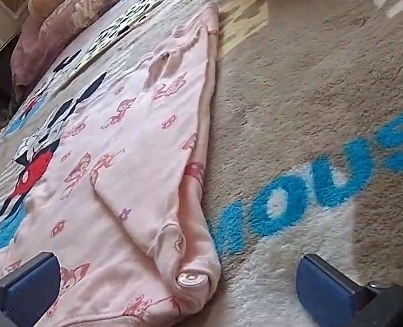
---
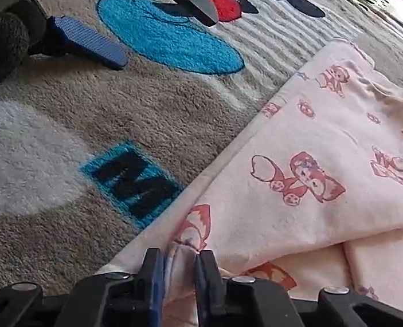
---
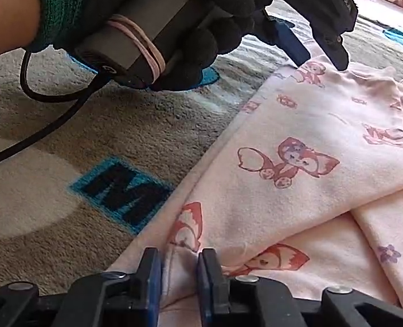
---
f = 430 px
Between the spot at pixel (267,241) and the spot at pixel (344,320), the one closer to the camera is the spot at pixel (344,320).
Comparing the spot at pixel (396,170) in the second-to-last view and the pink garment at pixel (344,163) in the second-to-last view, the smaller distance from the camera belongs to the pink garment at pixel (344,163) in the second-to-last view.
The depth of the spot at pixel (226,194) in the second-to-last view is 0.198 m.
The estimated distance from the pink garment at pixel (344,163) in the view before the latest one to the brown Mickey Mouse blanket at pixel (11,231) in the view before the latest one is 0.185 m.
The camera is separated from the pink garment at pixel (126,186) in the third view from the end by 0.270 m.
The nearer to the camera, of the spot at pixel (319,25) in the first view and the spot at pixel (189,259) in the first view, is the spot at pixel (189,259) in the first view.
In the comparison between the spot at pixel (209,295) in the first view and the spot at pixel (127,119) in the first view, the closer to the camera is the spot at pixel (209,295) in the first view.
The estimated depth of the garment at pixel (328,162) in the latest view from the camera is 0.219 m.
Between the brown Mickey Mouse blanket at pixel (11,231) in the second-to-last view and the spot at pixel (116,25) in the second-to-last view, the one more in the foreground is the brown Mickey Mouse blanket at pixel (11,231) in the second-to-last view.
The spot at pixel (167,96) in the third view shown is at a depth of 0.272 m.
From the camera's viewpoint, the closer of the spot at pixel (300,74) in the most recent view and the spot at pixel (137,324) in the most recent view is the spot at pixel (137,324) in the most recent view.
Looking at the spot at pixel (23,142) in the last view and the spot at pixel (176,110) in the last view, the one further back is the spot at pixel (176,110) in the last view.
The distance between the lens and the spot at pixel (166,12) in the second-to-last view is 0.321 m.
